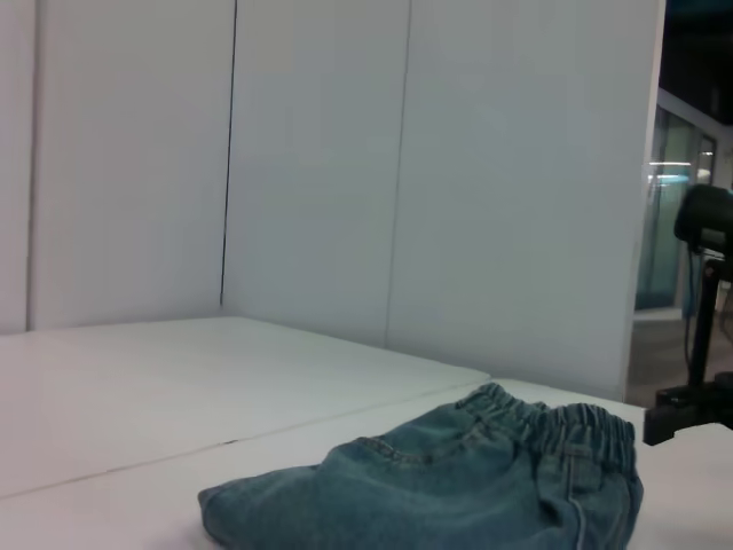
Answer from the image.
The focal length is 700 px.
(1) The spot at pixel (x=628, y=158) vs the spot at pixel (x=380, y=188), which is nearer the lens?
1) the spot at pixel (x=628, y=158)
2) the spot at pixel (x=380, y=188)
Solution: 1) the spot at pixel (x=628, y=158)
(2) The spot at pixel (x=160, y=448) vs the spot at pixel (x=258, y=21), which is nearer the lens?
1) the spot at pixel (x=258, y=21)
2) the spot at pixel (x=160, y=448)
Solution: 2) the spot at pixel (x=160, y=448)
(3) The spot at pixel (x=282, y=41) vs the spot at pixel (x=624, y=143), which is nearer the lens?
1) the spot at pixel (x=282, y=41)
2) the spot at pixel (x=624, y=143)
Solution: 2) the spot at pixel (x=624, y=143)
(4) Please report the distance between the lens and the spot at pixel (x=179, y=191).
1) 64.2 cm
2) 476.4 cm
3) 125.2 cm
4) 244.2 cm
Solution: 3) 125.2 cm
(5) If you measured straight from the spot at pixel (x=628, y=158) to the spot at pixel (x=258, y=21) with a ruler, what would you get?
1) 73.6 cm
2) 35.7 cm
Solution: 1) 73.6 cm
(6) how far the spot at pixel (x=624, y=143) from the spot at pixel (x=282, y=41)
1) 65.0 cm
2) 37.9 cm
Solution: 1) 65.0 cm
